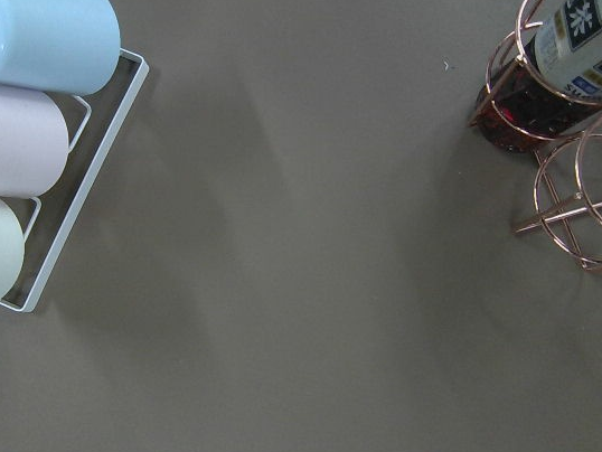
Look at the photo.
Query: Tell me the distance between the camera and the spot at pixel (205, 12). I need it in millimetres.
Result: 451 mm
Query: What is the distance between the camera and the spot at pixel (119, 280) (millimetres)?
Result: 409 mm
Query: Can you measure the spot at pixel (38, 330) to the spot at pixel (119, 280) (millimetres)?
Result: 75 mm
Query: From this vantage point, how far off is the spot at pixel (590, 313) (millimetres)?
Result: 389 mm
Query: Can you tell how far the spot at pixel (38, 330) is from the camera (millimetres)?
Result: 404 mm
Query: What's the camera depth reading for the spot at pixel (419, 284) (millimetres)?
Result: 398 mm
